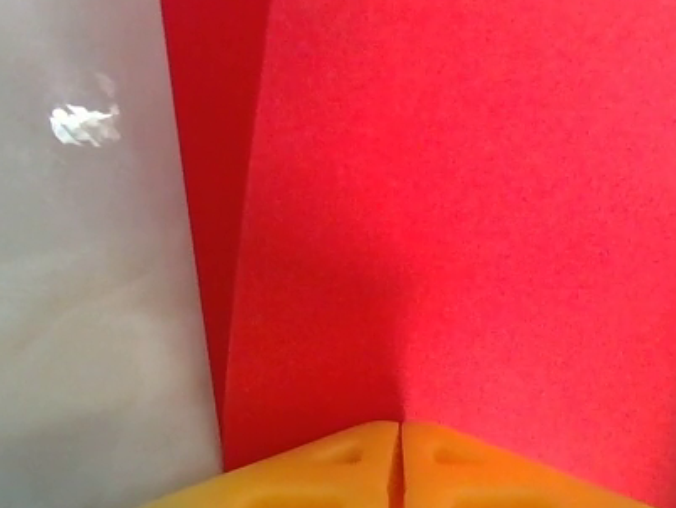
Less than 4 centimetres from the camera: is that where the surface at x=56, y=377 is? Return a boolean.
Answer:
false
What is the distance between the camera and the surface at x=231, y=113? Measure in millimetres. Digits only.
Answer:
71
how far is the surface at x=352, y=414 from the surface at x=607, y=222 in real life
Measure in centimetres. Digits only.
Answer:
5.2
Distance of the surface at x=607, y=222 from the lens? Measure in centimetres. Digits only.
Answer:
10.5
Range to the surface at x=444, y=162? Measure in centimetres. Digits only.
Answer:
8.6
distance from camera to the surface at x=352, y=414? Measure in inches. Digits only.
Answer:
3.5
